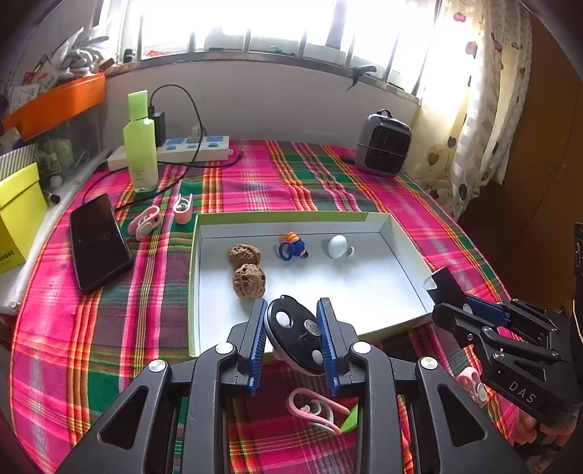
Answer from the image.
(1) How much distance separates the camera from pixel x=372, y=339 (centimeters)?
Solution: 17.3 cm
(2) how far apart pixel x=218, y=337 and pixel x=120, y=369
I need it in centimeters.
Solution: 9.6 cm
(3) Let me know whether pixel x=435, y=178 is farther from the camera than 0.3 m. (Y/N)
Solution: Y
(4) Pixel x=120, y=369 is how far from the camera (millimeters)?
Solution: 124 mm
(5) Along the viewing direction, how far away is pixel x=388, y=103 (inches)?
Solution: 21.8 in
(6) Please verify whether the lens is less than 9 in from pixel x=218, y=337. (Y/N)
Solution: Y
